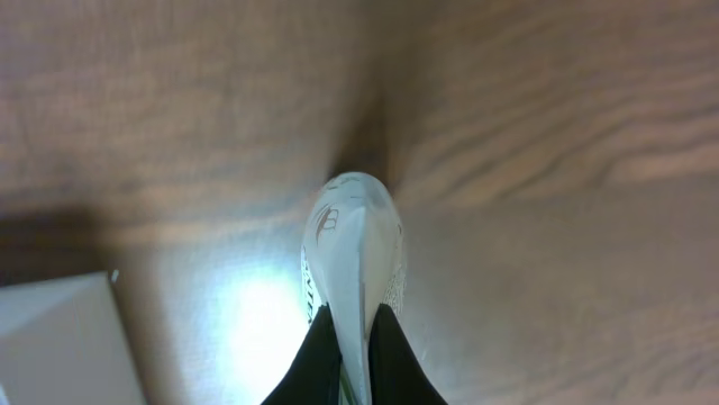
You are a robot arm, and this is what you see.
### What's the camera depth reading for the spot at (342, 324)? Report lengths in centimeters.
Roughly 8.0 cm.

### what is distance of the spot at (318, 351) to the camera
Report lengths in centimeters.
The spot at (318, 351) sits about 6.8 cm away.

### What is the Euclidean distance between the spot at (510, 308) and the spot at (151, 25)? Report lengths in centimeters.
Approximately 31.8 cm.

### how far away is the spot at (602, 270) from the camera in this shot
Report lengths in centimeters.
Its depth is about 27.1 cm.

